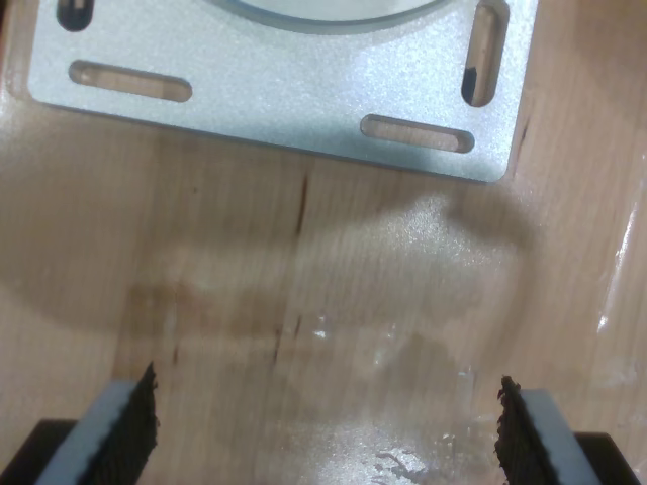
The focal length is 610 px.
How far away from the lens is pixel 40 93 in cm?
16.1

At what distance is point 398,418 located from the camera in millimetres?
181

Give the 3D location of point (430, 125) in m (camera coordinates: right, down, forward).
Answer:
(0.027, -0.032, 0.170)

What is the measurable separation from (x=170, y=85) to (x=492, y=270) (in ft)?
0.341

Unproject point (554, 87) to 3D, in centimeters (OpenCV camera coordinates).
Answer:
(6.3, -4.3, 17.5)

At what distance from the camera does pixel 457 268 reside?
7.01 inches

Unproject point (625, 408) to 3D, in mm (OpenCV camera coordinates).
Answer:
(88, 51, 186)

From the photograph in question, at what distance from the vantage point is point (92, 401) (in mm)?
173

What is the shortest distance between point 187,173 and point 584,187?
4.44 inches

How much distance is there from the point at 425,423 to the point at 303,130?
3.61 inches

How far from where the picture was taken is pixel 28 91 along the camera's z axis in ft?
0.535

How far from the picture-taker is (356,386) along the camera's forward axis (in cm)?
17.9

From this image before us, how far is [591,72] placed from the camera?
6.92 inches

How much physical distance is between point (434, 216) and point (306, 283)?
41 mm

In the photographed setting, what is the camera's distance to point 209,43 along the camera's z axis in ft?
0.533

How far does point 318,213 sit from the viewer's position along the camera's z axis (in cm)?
17.3

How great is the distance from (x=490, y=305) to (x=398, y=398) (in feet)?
0.125
